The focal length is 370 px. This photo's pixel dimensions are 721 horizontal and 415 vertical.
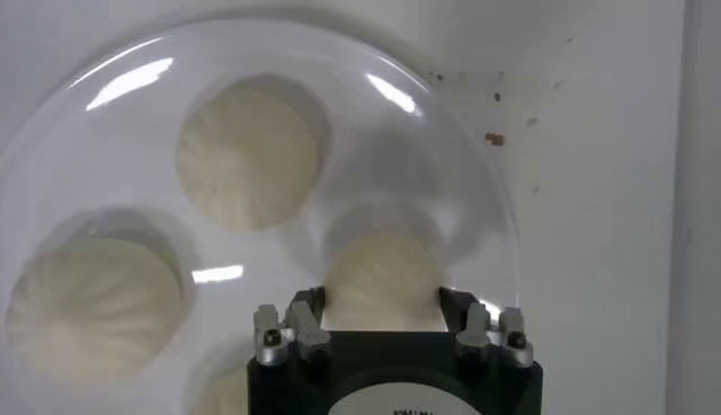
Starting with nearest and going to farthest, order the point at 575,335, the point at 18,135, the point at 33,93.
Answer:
1. the point at 18,135
2. the point at 33,93
3. the point at 575,335

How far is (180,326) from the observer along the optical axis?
0.754ft

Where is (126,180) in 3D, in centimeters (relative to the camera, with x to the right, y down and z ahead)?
(-14.1, -1.7, 21.6)

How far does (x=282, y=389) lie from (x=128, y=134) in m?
0.169

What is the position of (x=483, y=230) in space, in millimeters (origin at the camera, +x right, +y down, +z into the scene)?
(81, 15, 252)

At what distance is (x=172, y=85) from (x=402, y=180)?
149 mm

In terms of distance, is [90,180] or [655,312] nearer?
[90,180]

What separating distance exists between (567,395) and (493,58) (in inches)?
10.01

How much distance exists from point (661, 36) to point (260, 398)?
0.359 meters

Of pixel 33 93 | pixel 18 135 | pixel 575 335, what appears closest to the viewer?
pixel 18 135

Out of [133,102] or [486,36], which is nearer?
[133,102]

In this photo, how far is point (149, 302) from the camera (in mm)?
197

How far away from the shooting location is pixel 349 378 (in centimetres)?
13.9

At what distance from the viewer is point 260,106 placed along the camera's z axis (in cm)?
21.1

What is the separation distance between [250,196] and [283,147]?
0.110 ft

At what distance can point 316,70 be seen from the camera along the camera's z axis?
0.725 ft

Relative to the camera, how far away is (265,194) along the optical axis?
8.26 inches

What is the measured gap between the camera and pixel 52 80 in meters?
0.218

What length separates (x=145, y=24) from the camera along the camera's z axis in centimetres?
22.4

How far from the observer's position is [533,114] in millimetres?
264

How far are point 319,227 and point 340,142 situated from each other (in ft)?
0.184

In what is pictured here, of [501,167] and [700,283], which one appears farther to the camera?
[700,283]

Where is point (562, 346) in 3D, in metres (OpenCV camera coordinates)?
(0.148, 0.103, 0.274)
